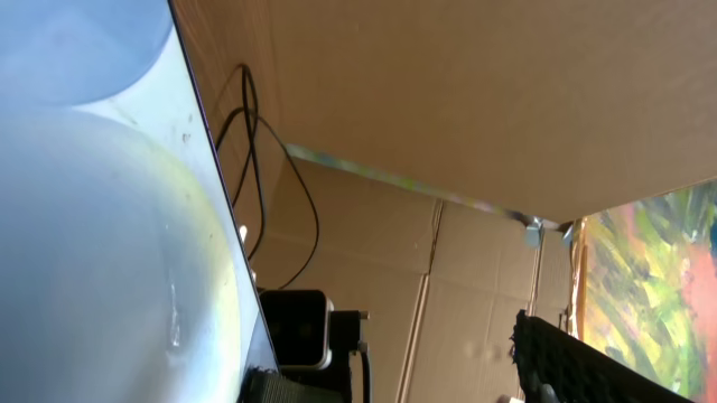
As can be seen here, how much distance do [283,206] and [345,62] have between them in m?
0.50

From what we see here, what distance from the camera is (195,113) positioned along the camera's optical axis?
0.244 feet

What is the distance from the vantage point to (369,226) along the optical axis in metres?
0.97

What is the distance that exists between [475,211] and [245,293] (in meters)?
0.99

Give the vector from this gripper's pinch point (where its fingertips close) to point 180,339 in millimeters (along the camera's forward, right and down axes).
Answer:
(-12, -40, -2)

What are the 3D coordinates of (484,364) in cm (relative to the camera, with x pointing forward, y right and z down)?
(95.3, 32.9, 42.7)

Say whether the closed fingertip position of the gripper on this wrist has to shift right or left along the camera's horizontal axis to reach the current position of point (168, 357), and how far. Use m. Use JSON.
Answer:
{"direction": "left", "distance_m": 0.041}

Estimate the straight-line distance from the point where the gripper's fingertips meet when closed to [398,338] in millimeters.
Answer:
898

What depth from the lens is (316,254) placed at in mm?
935

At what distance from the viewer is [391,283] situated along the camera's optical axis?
95.3 cm

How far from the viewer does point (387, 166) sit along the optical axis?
899 millimetres

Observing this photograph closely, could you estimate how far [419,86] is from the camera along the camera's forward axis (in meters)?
0.55

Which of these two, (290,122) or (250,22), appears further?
(290,122)

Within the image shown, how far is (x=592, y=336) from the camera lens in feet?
3.31

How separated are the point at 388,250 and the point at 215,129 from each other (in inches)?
26.11

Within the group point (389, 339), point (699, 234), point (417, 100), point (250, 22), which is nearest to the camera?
point (250, 22)

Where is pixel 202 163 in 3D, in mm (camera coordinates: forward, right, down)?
(77, -33, -8)

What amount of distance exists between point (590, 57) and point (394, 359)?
0.78 metres

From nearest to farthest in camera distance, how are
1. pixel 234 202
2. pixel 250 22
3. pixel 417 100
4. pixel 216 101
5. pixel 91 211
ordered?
pixel 91 211 < pixel 216 101 < pixel 250 22 < pixel 234 202 < pixel 417 100

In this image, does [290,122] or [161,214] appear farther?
[290,122]

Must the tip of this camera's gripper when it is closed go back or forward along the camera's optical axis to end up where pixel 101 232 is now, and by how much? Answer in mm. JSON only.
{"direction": "back", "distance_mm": 45}

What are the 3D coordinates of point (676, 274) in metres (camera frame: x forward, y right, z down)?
(1.094, 0.962, 0.220)

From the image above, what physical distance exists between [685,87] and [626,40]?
0.12 meters

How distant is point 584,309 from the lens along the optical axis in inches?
40.17

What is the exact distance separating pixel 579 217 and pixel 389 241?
1.607ft

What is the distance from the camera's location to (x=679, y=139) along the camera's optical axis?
0.53 metres

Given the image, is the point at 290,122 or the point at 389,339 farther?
the point at 389,339
